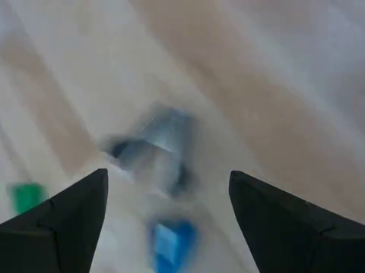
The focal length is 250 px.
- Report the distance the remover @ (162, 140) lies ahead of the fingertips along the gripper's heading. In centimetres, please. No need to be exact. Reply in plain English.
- For the fingertips to be even with the remover @ (162, 140), the arm must advance 5 cm.
